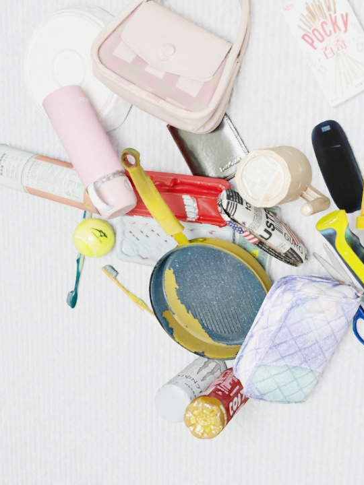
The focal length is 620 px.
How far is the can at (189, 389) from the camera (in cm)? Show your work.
Opposite edges: (215, 359), (165, 419)
Actual size across the view ≈ 11.9 cm
Apparent size = √((215 − 165)² + (419 − 359)²) = 78 px
Depth = focal length × actual size ÷ apparent size = 620 × 11.9 ÷ 78 = 94.6 cm
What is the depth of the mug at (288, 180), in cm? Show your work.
Opposite edges: (235, 180), (328, 198)
Actual size across the view ≈ 13.3 cm
Apparent size = √((328 − 235)² + (198 − 180)²) = 95 px
Depth = focal length × actual size ÷ apparent size = 620 × 13.3 ÷ 95 = 86.8 cm
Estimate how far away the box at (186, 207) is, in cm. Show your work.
Opposite edges: (114, 228), (231, 229)
Actual size across the view ≈ 18.1 cm
Apparent size = √((231 − 114)² + (229 − 228)²) = 117 px
Depth = focal length × actual size ÷ apparent size = 620 × 18.1 ÷ 117 = 95.9 cm
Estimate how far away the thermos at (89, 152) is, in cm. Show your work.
Opposite edges: (58, 88), (123, 215)
Actual size across the view ≈ 20.8 cm
Apparent size = √((123 − 58)² + (215 − 88)²) = 143 px
Depth = focal length × actual size ÷ apparent size = 620 × 20.8 ÷ 143 = 90.2 cm
